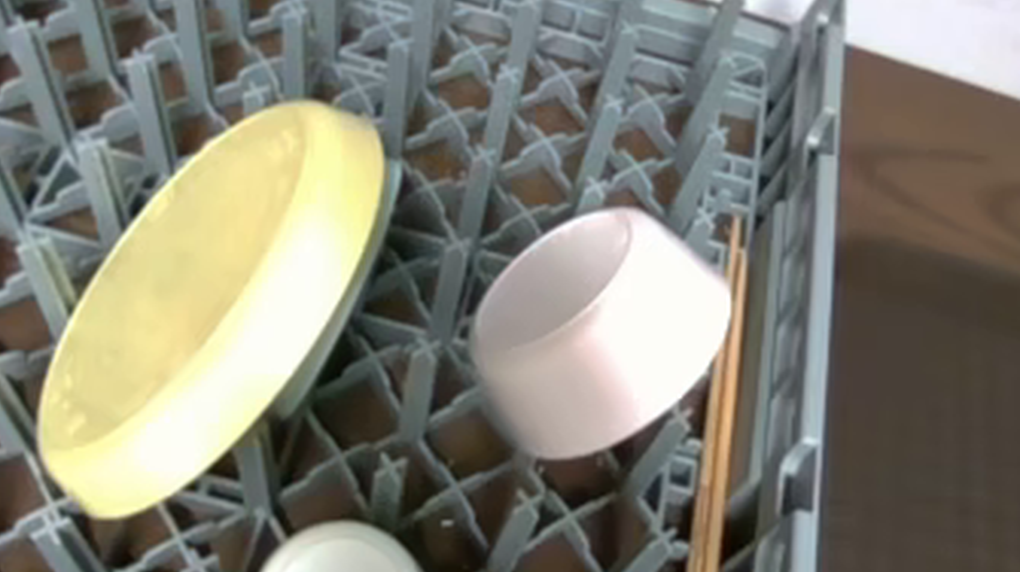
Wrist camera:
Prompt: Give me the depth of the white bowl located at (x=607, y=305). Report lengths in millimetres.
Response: 383 millimetres

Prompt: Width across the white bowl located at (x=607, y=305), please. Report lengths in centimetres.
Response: 10.3 centimetres

